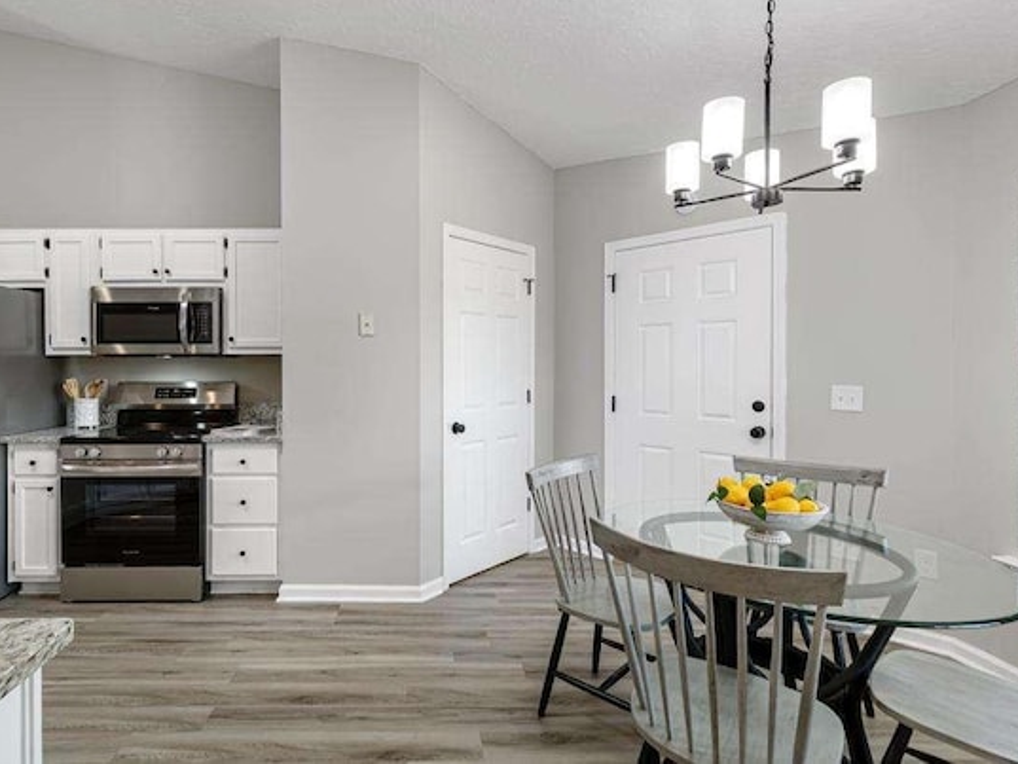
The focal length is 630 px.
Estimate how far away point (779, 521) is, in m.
1.990
